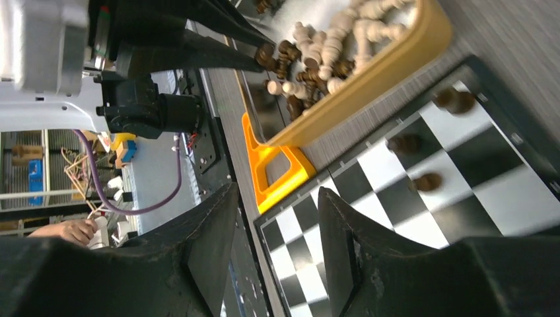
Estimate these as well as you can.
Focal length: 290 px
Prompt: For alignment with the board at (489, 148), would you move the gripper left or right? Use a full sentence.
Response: With respect to the fingers, the board at (489, 148) is located on the right.

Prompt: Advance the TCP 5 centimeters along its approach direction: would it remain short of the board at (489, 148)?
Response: no

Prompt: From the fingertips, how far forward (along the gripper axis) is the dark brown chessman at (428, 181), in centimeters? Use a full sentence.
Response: Looking down the gripper's axis, the fingertips are behind the dark brown chessman at (428, 181) by 3.2 centimeters.

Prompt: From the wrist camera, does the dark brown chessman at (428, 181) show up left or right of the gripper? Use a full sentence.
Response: Aligning the TCP with the dark brown chessman at (428, 181) requires a shift to the right.

